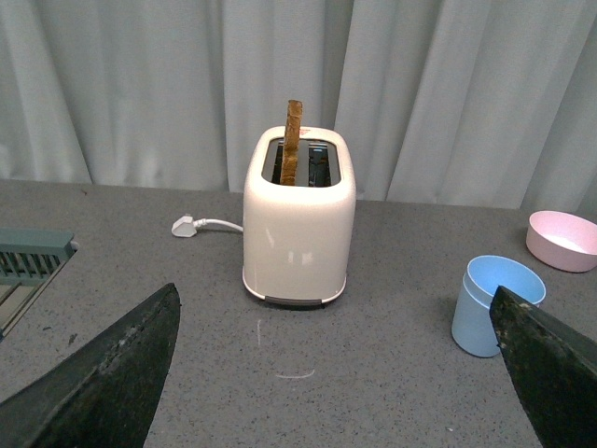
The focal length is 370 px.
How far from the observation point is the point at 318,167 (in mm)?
503

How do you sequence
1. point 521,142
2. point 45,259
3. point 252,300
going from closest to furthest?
point 252,300, point 45,259, point 521,142

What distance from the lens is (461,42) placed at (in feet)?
1.823

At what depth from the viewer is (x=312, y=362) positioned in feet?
1.345

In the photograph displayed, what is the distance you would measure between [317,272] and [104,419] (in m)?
0.374

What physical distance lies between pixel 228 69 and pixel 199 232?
26.5 centimetres

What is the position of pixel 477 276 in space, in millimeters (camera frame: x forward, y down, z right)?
(438, 56, 211)

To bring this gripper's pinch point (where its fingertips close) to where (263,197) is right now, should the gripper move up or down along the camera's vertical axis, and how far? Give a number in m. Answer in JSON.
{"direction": "up", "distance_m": 0.055}

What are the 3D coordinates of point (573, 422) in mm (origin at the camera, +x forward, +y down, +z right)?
(74, 38, 55)

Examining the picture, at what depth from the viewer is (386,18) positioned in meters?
0.549

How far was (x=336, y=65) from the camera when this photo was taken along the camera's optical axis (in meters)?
0.608

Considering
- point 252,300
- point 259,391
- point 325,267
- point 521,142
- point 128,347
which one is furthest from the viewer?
point 521,142

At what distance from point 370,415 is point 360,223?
35.0 cm

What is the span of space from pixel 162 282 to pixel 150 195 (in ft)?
0.833

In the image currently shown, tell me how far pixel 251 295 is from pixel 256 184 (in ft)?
0.529

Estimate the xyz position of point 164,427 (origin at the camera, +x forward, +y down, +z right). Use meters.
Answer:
(0.341, 0.183, -0.123)

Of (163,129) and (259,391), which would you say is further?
(163,129)

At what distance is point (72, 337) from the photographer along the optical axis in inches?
16.48

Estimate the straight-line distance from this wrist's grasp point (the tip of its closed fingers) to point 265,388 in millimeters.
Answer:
315

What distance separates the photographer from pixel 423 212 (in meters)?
0.696

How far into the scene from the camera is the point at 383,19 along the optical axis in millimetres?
549

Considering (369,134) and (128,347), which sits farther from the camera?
(369,134)

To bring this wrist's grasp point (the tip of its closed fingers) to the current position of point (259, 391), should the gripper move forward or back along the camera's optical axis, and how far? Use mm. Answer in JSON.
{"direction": "forward", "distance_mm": 275}

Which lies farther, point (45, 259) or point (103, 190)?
point (103, 190)

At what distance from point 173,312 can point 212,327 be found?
36.7 centimetres

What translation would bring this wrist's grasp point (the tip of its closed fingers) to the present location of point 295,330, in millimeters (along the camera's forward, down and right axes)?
(343, 100, -12)
